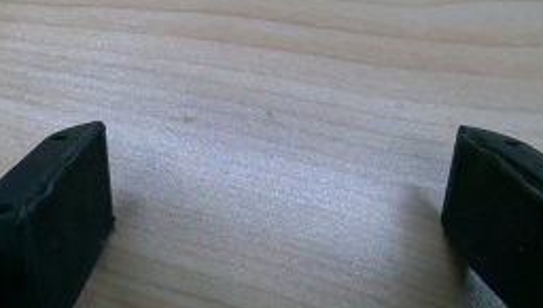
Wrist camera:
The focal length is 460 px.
Where along the depth axis is the point at [370, 1], counting from the camera in cm? Number only.
=> 13.3
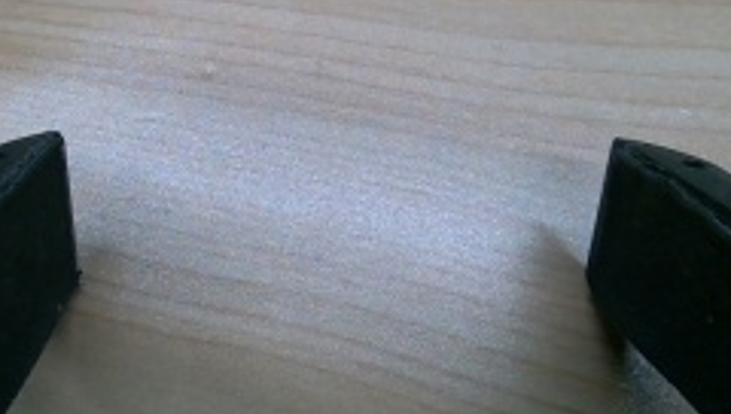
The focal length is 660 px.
Where along the depth axis is the point at [196, 53], counting from the camera in cm? Number only.
=> 11.5
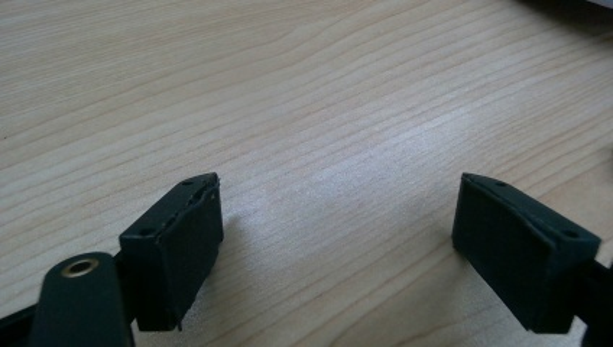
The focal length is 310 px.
Where along the depth axis is the point at [288, 250], counting from the camera in cm? Number only.
=> 10.1
